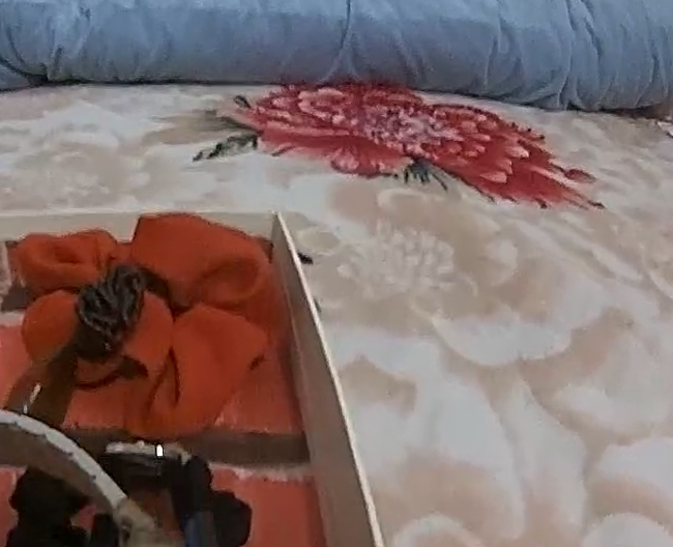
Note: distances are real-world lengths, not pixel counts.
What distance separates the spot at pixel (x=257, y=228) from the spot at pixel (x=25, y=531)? They're about 160 mm apart.
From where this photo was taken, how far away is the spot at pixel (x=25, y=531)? The spot at pixel (x=25, y=531) sits about 127 mm away.
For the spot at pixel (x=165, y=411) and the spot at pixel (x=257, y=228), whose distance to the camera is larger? The spot at pixel (x=257, y=228) sits farther back.
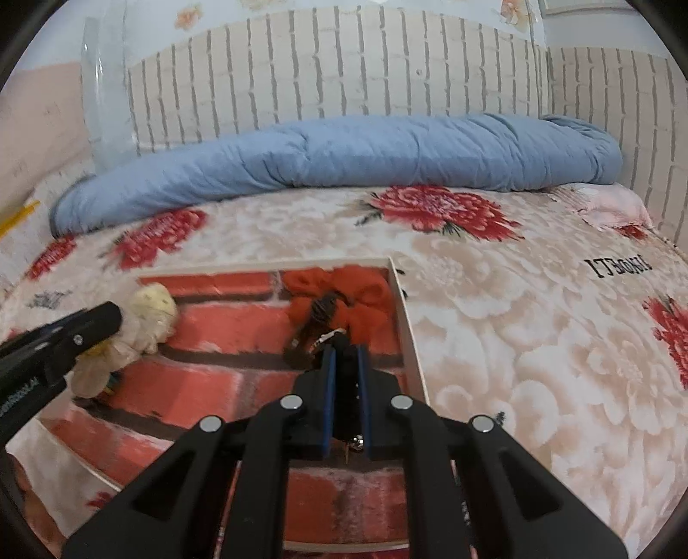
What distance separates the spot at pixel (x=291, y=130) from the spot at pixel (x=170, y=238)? They're about 386 mm apart.
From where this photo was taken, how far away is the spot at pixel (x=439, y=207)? The spot at pixel (x=439, y=207) sits about 448 mm away.
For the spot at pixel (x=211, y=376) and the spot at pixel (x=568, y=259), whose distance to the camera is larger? The spot at pixel (x=568, y=259) sits farther back.
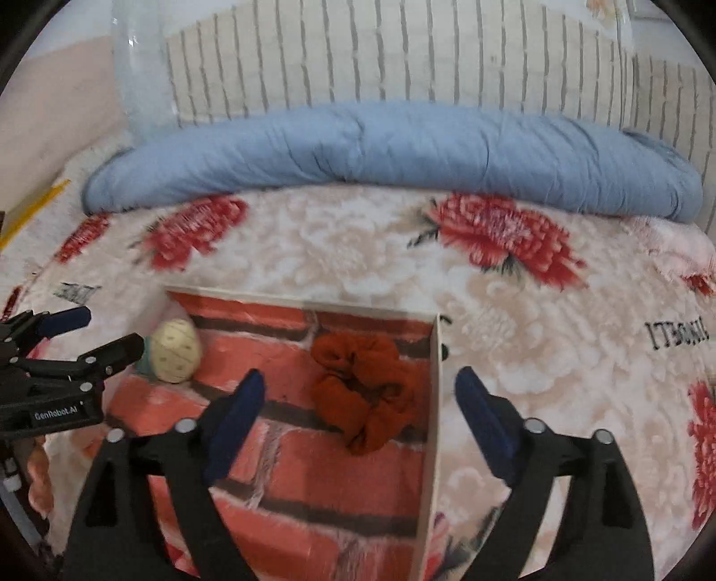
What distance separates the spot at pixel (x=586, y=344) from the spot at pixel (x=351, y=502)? They're about 282 mm apart.
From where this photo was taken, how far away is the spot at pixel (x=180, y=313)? The spot at pixel (x=180, y=313) sits about 285 mm away.
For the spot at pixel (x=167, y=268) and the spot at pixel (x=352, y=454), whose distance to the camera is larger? The spot at pixel (x=167, y=268) sits farther back.
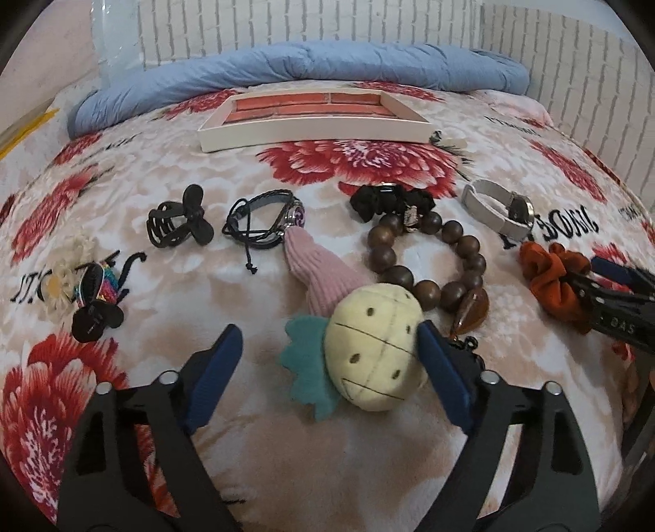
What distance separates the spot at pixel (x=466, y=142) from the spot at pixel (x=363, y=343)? They're about 426 mm apart.
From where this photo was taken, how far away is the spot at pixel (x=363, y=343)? The spot at pixel (x=363, y=343) sits about 97 mm away.
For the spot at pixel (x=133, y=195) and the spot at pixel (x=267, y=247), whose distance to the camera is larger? The spot at pixel (x=133, y=195) sits farther back.
